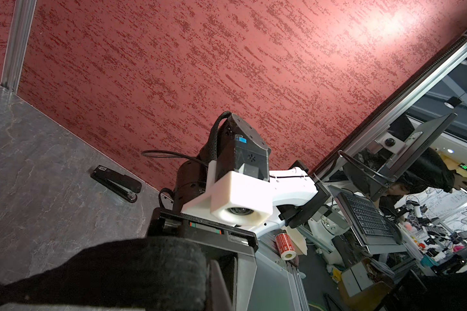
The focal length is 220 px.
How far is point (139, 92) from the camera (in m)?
0.708
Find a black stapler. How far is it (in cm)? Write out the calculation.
Pixel: (121, 184)
Endpoints: (96, 167), (136, 193)
Size in pixels = √((136 - 96)² + (193 - 167)²) = 48 px
Physical size ≈ 13.8 cm
Depth = focal length · physical size / size in pixels = 220 · 13.8 / 48 = 63.2 cm
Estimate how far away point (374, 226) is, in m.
0.678
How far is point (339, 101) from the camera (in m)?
0.636
